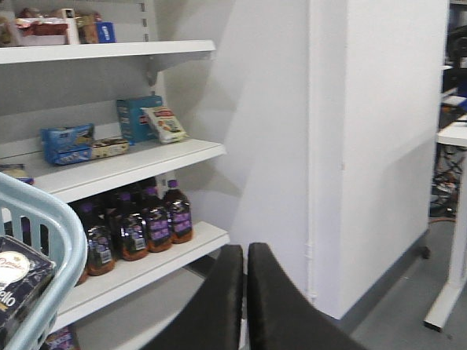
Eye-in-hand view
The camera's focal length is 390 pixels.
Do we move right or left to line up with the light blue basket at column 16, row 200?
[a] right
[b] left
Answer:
b
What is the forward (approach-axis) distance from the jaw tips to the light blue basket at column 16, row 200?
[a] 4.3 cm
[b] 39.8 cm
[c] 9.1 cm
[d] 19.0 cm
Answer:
d
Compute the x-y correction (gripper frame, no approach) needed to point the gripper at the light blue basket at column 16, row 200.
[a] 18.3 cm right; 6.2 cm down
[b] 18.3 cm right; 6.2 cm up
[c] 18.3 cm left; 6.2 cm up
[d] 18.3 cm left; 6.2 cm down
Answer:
d
